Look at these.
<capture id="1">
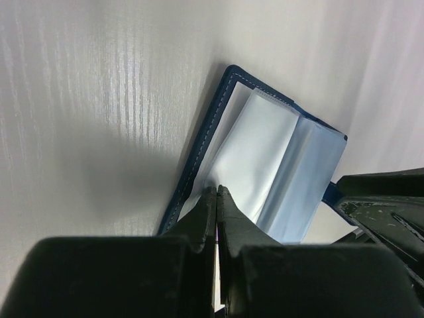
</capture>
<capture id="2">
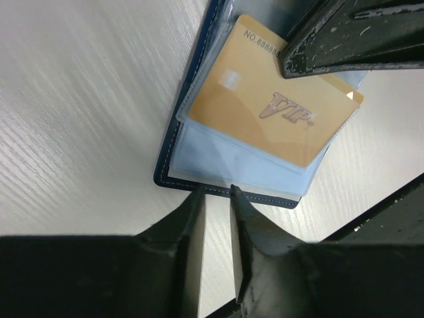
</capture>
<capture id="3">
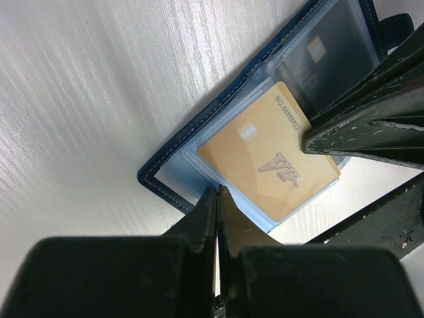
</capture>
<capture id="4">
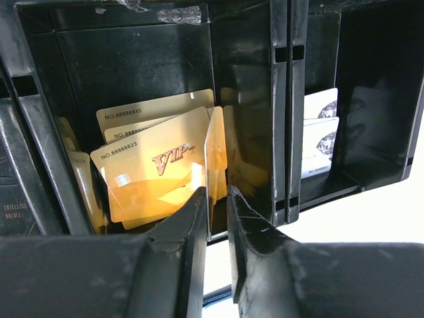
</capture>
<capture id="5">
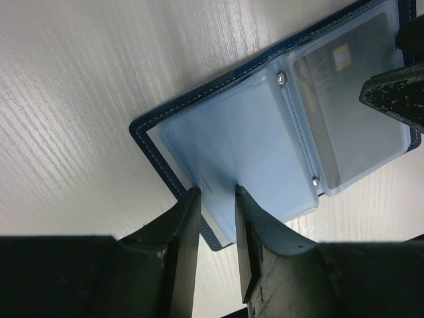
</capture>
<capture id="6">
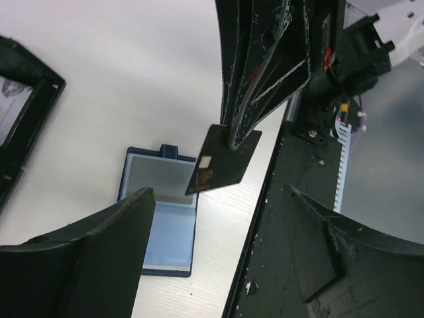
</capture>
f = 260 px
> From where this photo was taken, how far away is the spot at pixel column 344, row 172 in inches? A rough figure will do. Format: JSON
{"answer_in": 18}
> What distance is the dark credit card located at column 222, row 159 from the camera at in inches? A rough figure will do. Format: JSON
{"answer_in": 8}
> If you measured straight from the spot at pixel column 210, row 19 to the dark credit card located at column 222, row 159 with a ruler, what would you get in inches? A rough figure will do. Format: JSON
{"answer_in": 15}
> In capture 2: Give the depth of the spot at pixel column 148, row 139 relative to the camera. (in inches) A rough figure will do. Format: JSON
{"answer_in": 5}
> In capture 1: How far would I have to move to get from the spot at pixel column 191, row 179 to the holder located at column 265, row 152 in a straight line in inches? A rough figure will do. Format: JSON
{"answer_in": 2}
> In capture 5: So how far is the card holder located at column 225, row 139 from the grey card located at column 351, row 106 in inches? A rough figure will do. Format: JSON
{"answer_in": 3}
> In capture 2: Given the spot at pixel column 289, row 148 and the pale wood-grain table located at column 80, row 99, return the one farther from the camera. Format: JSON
{"answer": "spot at pixel column 289, row 148"}
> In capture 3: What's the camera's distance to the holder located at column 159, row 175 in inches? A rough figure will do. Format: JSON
{"answer_in": 5}
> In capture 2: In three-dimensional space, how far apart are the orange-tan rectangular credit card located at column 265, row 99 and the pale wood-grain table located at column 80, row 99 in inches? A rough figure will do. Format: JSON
{"answer_in": 3}
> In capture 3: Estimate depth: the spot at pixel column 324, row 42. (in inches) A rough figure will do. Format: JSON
{"answer_in": 5}
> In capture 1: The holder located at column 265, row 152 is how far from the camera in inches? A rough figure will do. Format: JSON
{"answer_in": 6}
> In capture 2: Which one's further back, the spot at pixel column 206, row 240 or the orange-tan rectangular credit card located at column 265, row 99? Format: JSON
{"answer": "spot at pixel column 206, row 240"}
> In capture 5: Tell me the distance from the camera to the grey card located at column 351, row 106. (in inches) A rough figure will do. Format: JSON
{"answer_in": 6}
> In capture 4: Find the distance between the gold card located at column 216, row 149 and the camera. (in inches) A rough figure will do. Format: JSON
{"answer_in": 8}
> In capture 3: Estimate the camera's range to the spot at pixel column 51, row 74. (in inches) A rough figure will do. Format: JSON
{"answer_in": 4}
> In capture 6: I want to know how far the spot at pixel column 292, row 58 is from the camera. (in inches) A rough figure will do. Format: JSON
{"answer_in": 7}
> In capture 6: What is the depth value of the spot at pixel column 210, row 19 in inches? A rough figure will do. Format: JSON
{"answer_in": 19}
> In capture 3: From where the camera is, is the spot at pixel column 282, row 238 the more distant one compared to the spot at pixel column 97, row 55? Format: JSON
{"answer": true}
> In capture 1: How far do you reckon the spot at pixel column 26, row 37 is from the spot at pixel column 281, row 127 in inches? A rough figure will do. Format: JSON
{"answer_in": 5}
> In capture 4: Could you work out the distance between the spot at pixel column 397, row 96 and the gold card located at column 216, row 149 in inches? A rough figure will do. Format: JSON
{"answer_in": 6}
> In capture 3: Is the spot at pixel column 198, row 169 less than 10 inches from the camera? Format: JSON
{"answer": true}
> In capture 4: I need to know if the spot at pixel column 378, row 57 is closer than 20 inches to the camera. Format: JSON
{"answer": true}
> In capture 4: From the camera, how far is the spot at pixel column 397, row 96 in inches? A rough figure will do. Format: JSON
{"answer_in": 8}
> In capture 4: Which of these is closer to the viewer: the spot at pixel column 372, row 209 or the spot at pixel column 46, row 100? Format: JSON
{"answer": "spot at pixel column 46, row 100"}
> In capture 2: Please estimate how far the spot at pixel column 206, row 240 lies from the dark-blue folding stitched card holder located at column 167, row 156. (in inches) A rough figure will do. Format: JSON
{"answer_in": 3}
